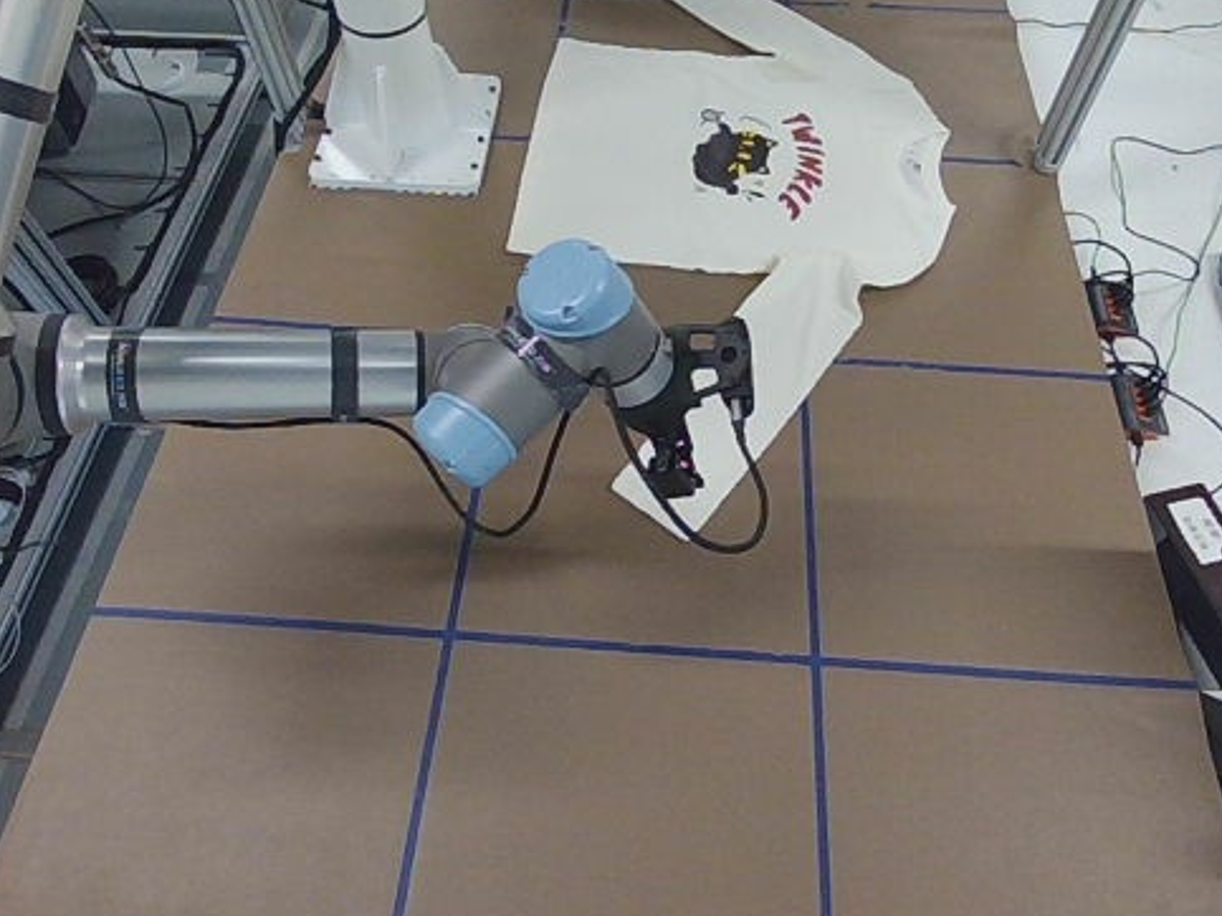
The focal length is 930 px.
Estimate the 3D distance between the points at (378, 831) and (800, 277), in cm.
85.6
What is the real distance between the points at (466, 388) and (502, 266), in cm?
68.0
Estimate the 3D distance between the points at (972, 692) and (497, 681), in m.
0.50
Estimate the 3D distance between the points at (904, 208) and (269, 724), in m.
1.08
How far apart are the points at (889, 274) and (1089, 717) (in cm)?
60.9
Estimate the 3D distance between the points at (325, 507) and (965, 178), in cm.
104.7
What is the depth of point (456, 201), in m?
1.40
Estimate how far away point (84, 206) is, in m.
2.42
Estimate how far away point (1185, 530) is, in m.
1.13
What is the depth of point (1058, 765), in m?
0.95
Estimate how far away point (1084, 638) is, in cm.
102.4
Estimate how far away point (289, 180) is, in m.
1.43
